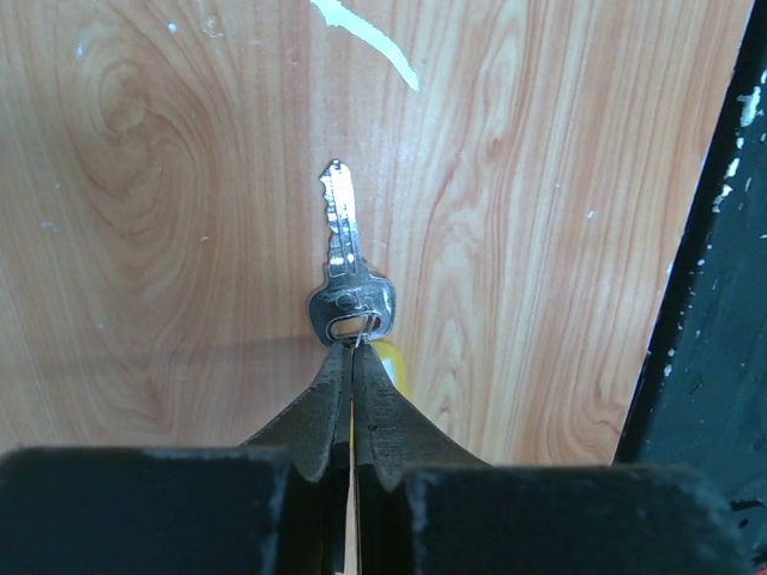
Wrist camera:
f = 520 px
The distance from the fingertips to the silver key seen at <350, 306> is 14 millimeters.
